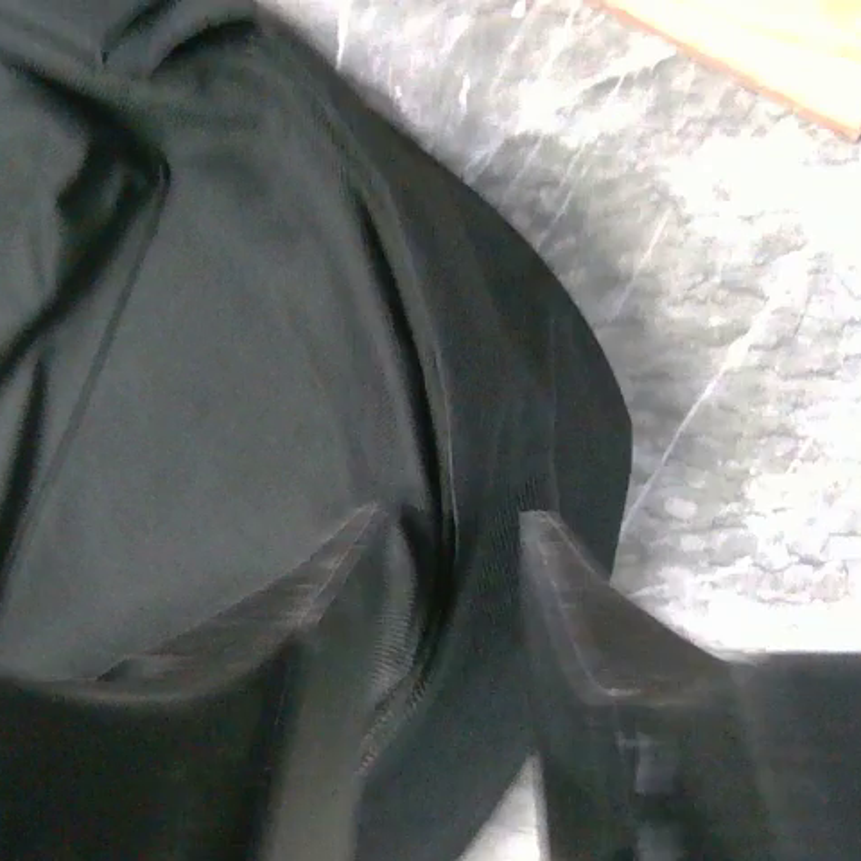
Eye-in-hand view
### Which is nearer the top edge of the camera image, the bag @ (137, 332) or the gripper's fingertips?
The bag @ (137, 332) is closer to the top edge than the gripper's fingertips.

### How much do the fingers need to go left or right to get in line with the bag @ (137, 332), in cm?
For the bag @ (137, 332): 11.6 cm left.

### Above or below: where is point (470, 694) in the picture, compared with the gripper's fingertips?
In the picture, point (470, 694) is below the gripper's fingertips.

